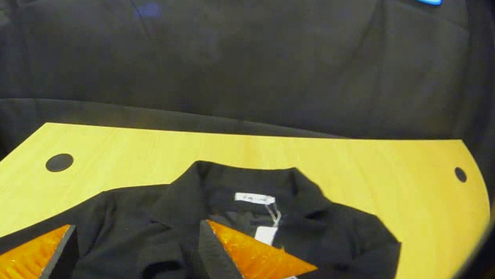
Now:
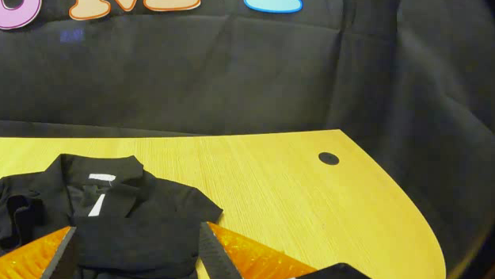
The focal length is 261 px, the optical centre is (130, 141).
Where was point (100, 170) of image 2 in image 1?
[249, 187]
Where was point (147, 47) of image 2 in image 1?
[291, 19]
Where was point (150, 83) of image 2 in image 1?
[293, 66]
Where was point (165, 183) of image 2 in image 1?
[344, 210]
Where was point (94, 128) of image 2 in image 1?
[213, 118]
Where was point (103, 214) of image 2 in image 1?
hidden
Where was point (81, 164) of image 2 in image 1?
[220, 177]
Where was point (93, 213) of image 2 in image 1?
hidden
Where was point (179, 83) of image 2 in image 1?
[327, 70]
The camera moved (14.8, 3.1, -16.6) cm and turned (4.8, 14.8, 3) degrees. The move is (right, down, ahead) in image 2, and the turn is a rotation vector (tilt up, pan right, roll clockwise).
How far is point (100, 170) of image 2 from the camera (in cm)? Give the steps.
Match in image 1: (249, 187)
Lens distortion: too large to triangulate
Depth by eye ≈ 52.4 cm
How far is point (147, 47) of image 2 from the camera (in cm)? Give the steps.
Match in image 1: (291, 19)
Lens distortion: too large to triangulate
Depth by eye ≈ 65.0 cm
